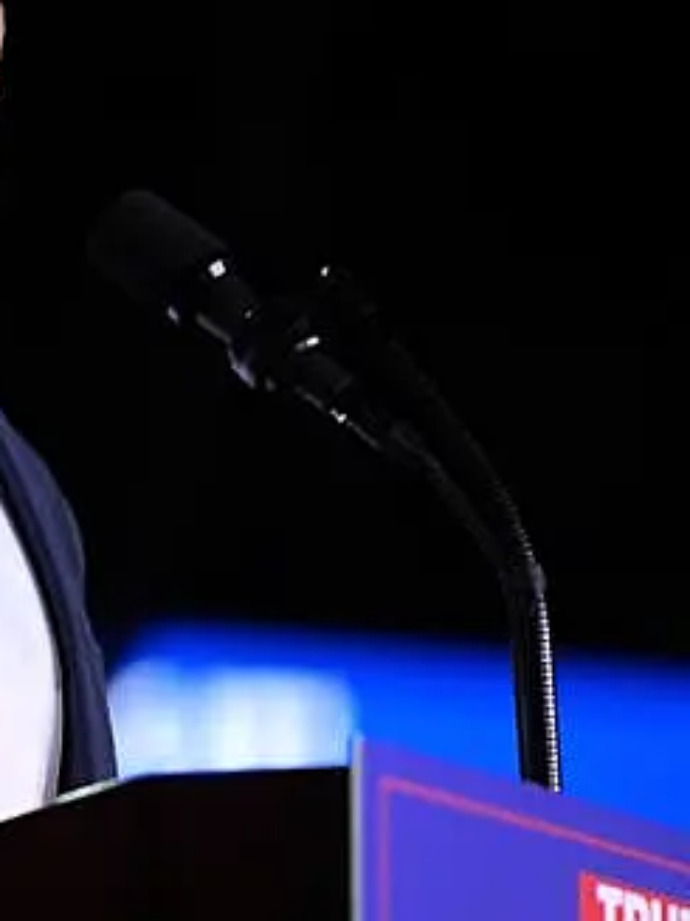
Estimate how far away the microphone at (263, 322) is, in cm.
584.6
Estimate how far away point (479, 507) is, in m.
5.785
